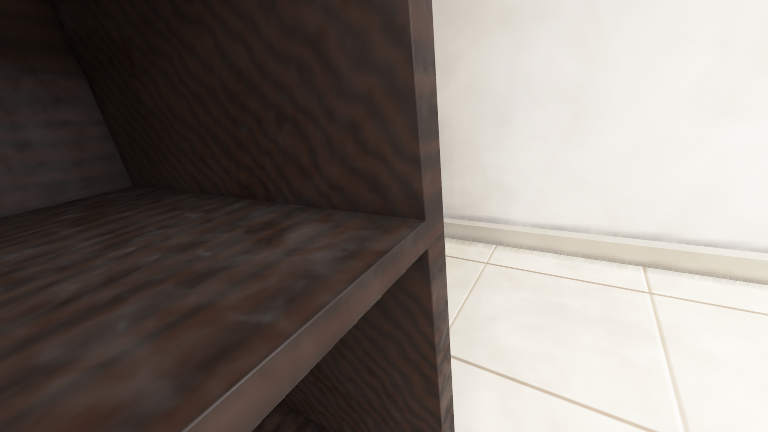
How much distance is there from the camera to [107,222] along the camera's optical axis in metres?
0.490

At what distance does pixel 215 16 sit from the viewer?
0.397 m

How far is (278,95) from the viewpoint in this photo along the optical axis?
38.7 cm

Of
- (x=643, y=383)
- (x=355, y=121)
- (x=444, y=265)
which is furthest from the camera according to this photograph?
(x=643, y=383)

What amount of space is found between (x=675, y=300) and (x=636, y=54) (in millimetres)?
916

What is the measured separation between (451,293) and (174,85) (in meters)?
1.129

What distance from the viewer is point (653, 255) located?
122.9 centimetres

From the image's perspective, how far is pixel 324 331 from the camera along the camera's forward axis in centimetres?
21.0

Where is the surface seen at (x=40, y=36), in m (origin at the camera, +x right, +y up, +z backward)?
(-0.754, 0.394, -0.650)

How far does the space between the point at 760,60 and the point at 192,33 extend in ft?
5.299

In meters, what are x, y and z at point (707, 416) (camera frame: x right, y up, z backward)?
(0.768, -0.476, -0.703)

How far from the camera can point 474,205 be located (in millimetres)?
1682

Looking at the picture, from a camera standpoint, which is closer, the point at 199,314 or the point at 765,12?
the point at 199,314

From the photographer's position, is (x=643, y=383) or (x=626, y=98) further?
(x=626, y=98)

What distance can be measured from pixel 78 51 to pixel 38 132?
20.5 centimetres

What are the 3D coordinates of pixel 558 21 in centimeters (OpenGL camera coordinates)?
(70.6, 78.7, -119.9)

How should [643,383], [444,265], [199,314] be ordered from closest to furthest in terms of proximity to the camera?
[199,314], [444,265], [643,383]

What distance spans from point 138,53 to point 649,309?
62.65 inches

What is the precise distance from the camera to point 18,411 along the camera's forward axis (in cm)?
15.8

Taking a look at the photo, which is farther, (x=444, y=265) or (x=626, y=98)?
(x=626, y=98)

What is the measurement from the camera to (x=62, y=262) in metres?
0.349

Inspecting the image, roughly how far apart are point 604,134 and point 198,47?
4.778 ft

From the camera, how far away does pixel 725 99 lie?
3.395 feet
